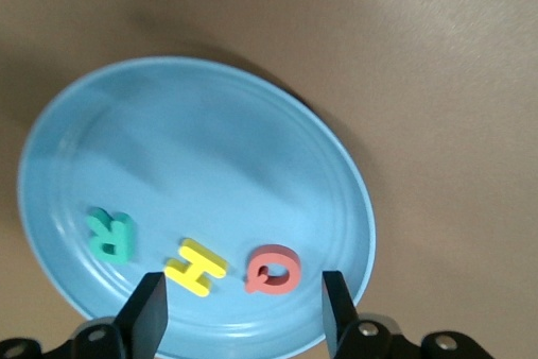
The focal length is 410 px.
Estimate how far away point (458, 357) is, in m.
0.098
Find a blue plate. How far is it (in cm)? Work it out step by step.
Location: (191, 147)
Endpoints: (37, 121), (358, 300)
Span in the image = √((358 − 37)² + (300 − 121)²) = 368 px
Real span ≈ 19.1 cm
Distance = focal length × real span ÷ span in the image = 410 × 19.1 ÷ 368 = 21.3 cm
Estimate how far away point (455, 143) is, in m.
0.209
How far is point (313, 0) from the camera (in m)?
0.192
